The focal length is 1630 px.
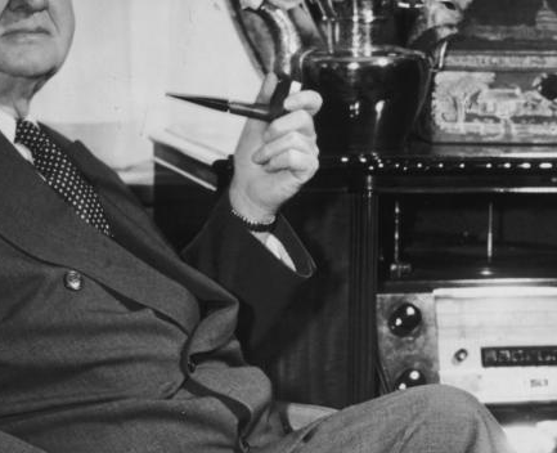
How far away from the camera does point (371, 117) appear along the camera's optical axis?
2.62 metres

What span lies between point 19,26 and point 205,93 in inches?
40.2

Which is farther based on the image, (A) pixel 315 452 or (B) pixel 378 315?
(B) pixel 378 315

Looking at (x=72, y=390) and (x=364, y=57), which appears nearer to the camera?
(x=72, y=390)

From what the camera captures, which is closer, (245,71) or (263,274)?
(263,274)

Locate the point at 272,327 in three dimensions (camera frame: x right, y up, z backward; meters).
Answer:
(-0.01, -0.16, -2.53)

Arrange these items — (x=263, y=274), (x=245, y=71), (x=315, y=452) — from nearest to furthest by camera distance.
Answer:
(x=315, y=452), (x=263, y=274), (x=245, y=71)

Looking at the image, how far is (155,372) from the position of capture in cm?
212

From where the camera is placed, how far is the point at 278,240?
2400 mm

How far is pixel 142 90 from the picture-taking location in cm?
320

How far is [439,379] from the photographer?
8.89ft

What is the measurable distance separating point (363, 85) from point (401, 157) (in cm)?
13

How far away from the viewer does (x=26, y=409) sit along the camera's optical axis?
204 cm

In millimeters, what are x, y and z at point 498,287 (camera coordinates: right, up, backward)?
(371, -103, -2740)

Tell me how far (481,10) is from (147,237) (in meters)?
0.91

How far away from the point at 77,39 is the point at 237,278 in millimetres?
971

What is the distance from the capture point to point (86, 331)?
6.85 feet

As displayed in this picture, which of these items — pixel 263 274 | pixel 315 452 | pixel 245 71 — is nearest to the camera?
pixel 315 452

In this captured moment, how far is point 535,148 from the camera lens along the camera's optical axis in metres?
2.74

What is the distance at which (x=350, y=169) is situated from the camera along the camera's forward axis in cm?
257

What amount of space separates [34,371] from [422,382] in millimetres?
849

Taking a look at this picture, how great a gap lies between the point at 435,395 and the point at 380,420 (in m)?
0.08

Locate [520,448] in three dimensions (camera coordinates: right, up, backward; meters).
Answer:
(0.38, -0.35, -2.57)
